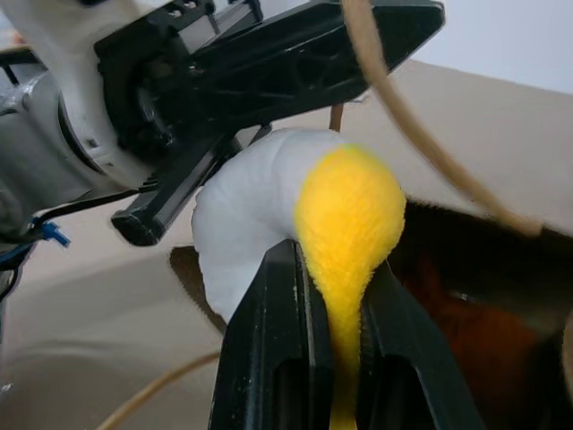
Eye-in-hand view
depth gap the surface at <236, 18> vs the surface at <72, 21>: 35 millimetres
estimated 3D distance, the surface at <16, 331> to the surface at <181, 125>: 284 millimetres
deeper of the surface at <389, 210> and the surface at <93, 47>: the surface at <93, 47>
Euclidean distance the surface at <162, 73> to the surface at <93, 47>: 22 millimetres
